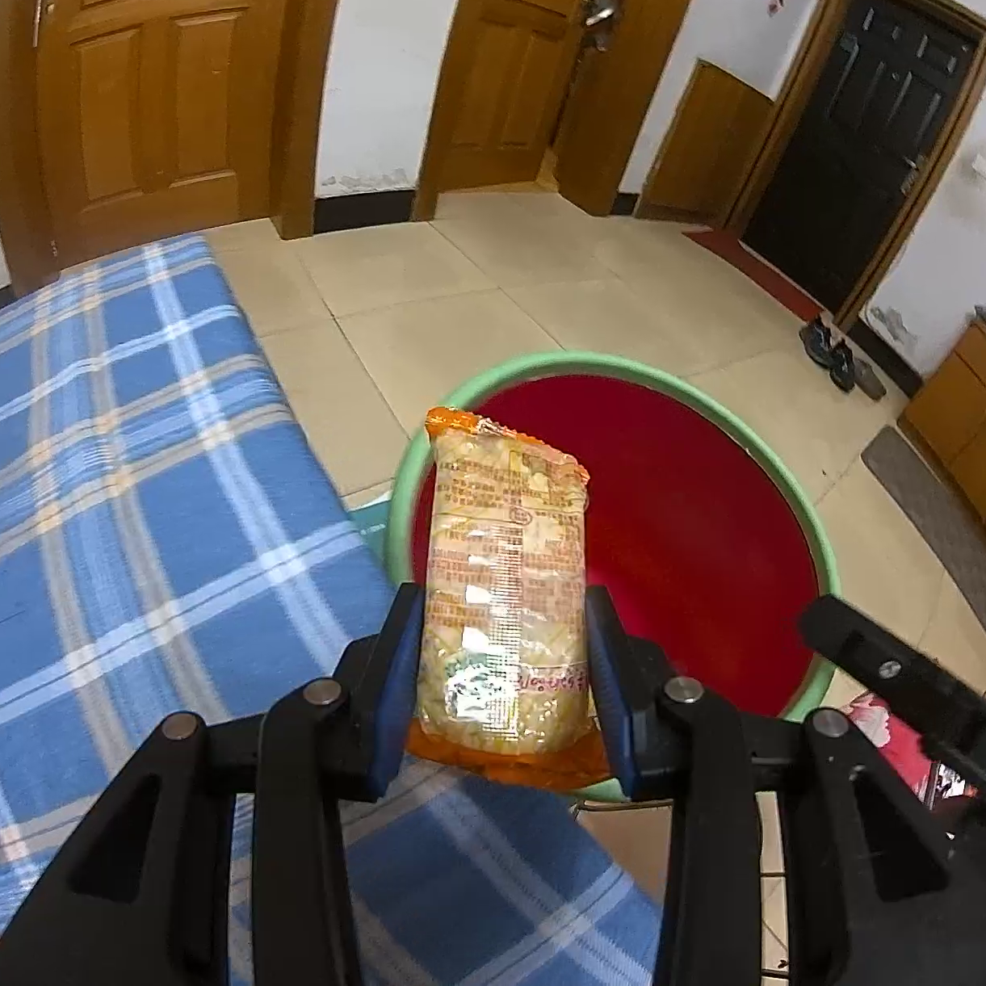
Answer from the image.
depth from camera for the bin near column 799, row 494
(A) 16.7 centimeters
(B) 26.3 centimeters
(B) 26.3 centimeters

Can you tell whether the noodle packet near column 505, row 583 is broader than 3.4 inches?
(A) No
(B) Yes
(A) No

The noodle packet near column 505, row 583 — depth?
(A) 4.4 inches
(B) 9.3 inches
(A) 4.4 inches

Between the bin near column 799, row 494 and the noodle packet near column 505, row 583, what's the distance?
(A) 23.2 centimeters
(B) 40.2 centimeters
(A) 23.2 centimeters

